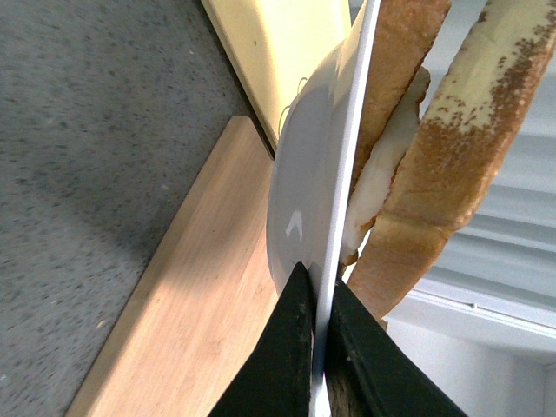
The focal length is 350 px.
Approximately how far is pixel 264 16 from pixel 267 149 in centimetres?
10.2

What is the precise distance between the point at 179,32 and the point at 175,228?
11.6 centimetres

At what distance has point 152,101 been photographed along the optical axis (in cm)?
19.0

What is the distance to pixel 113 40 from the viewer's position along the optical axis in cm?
16.2

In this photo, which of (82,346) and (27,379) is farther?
(82,346)

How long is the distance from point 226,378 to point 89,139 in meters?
0.23

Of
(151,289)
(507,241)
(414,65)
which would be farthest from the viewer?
(507,241)

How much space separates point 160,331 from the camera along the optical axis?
0.21 m

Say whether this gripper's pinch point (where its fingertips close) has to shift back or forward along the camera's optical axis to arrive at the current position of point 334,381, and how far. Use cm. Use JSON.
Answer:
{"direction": "back", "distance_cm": 2.7}

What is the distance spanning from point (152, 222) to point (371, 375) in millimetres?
172

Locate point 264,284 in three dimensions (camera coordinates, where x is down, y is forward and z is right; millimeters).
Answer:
(68, 333, -13)

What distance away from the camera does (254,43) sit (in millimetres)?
263

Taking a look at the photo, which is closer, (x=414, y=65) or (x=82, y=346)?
(x=414, y=65)

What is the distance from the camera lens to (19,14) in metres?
0.13

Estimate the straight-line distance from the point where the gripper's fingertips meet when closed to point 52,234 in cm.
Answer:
12.1

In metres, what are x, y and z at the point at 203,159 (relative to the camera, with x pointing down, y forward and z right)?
(-0.037, 0.240, -0.051)

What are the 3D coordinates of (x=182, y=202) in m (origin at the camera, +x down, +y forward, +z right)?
(-0.007, 0.227, -0.062)

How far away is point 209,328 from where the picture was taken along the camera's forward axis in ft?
0.84

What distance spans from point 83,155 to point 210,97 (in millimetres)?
102

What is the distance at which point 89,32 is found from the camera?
0.497ft

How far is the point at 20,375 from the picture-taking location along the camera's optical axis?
15.1 cm

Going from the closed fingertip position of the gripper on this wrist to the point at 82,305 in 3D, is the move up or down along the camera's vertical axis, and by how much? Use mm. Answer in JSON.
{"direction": "down", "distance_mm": 27}

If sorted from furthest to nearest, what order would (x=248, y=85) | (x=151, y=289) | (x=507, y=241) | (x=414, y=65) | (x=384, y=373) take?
(x=507, y=241)
(x=248, y=85)
(x=151, y=289)
(x=414, y=65)
(x=384, y=373)

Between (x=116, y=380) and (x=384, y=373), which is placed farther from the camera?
(x=116, y=380)

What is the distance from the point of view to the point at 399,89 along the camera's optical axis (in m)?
0.10

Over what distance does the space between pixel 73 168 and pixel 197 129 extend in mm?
91

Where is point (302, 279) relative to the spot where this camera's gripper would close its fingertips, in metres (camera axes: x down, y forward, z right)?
(-0.002, -0.013, -0.004)
